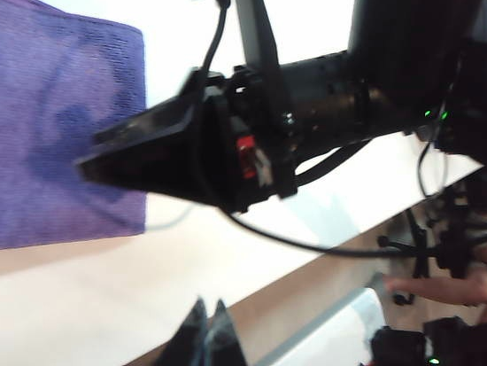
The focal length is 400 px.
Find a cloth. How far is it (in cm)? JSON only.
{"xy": [42, 118], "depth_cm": 24.8}
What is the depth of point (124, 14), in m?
0.33
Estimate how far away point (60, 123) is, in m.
0.26
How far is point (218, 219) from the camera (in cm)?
37.2
